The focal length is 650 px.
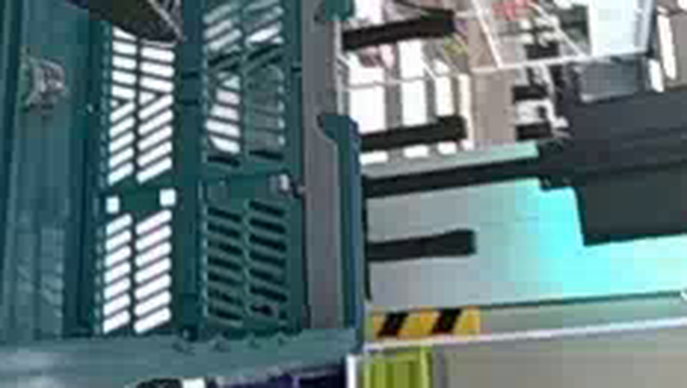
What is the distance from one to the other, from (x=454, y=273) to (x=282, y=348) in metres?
1.89

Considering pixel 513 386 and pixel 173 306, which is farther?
pixel 513 386

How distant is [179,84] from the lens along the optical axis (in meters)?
0.56

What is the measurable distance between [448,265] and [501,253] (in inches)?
7.57

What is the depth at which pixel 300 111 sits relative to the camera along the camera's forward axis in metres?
0.51

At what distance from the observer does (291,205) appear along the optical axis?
50.0cm

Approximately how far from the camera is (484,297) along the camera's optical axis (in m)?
2.14

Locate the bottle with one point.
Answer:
[39, 81]

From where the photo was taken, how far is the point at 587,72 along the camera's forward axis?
7703 mm

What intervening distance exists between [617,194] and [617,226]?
8.9cm

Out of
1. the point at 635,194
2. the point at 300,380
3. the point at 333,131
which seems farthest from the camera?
the point at 300,380

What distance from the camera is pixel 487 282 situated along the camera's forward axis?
7.028ft

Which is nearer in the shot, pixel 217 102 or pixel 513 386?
pixel 217 102

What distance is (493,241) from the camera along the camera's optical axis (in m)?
2.16

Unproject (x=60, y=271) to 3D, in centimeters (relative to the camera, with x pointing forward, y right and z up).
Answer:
(53.9, -21.8, -6.1)

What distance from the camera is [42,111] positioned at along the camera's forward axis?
1.730ft

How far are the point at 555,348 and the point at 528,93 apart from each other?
6417mm

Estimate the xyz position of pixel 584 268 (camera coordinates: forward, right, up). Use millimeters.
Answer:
(2019, 793, -244)
